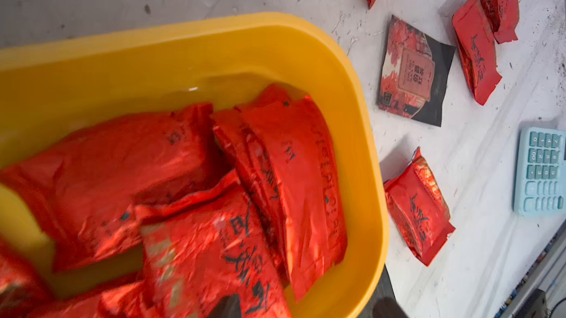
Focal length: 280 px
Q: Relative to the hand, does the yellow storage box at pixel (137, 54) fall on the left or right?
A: Left.
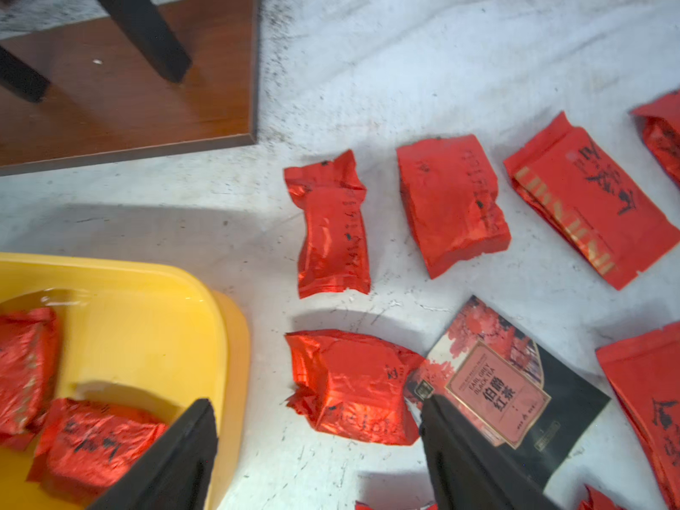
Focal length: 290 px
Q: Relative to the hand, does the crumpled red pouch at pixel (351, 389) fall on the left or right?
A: Right.
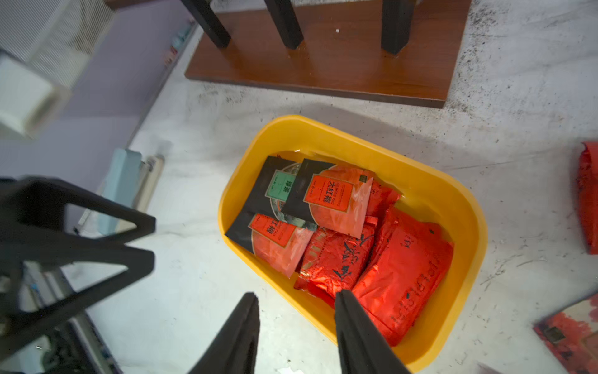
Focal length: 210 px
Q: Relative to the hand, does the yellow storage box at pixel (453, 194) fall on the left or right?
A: Right.
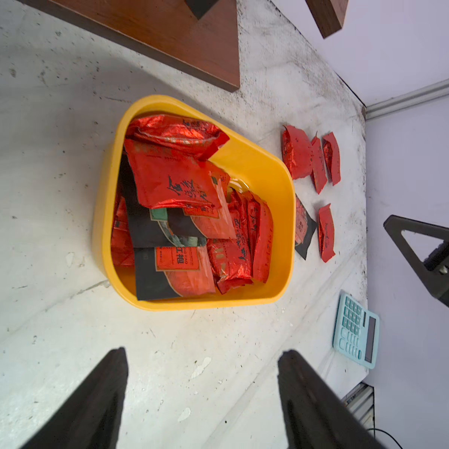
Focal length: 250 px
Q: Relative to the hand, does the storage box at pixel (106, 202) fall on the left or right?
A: Left.
